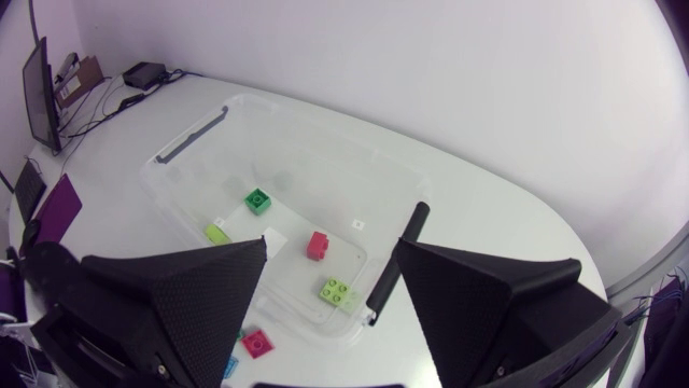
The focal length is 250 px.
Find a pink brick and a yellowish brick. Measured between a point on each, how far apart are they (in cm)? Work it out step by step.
Pink brick: at (318, 247), depth ≈ 33.1 cm
Yellowish brick: at (218, 231), depth ≈ 33.0 cm
Offset across the image ≈ 15.1 cm
Depth offset = 33.1 - 33.0 = 0.1 cm
Distance = √(offset across the image² + depth offset²) = √(15.1² + 0.1²) = 15.1 cm
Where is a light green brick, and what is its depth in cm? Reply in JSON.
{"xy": [339, 291], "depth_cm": 30.2}
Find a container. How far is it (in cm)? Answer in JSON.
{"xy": [324, 152], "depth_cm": 28.9}
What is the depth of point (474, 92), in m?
0.408
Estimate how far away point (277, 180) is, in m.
0.372
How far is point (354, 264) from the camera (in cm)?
35.2
